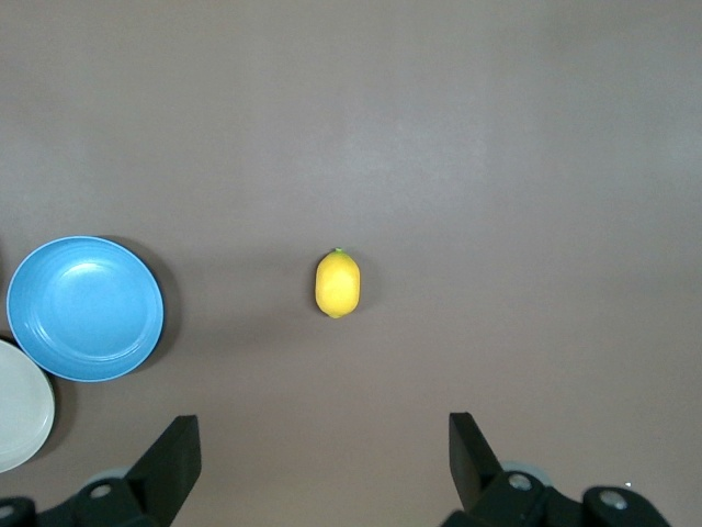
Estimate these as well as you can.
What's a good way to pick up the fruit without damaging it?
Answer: Close the gripper gently around its sides so it isn't squashed and doesn't roll away.
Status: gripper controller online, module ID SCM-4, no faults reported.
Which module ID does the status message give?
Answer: The module ID is SCM-4.
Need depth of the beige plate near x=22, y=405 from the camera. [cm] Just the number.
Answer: 57.7
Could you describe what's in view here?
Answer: A few items rest on a plain greyish-beige surface, including a yellow lemon, a round blue dish and a white dish cut off by the left edge. Two dark gripper fingers reach in from the bottom of the picture.
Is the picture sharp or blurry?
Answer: Fairly sharp
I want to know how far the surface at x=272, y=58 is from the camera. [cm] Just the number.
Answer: 55.5
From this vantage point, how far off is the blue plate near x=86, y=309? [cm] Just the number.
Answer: 57.0
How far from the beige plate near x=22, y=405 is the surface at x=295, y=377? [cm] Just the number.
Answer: 37.4
